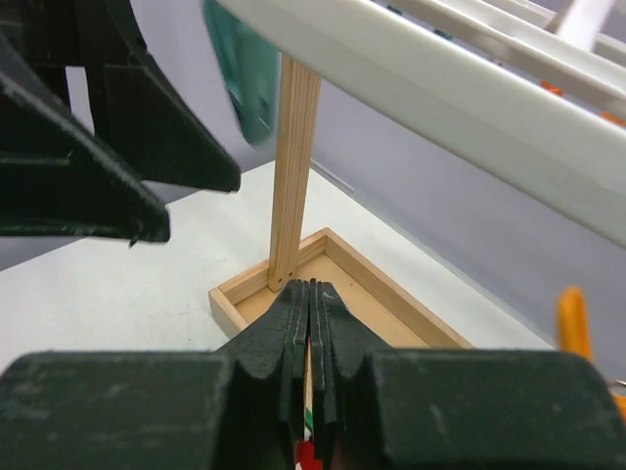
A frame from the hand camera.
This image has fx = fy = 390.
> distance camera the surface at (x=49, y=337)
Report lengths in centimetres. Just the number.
53.9
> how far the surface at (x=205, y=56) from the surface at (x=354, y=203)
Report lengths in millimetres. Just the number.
397
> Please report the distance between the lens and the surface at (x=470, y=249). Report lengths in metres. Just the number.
0.685
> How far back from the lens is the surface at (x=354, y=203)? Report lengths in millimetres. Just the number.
811
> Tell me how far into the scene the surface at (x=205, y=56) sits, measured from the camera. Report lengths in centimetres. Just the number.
67.5
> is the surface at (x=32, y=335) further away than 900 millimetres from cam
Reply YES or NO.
NO
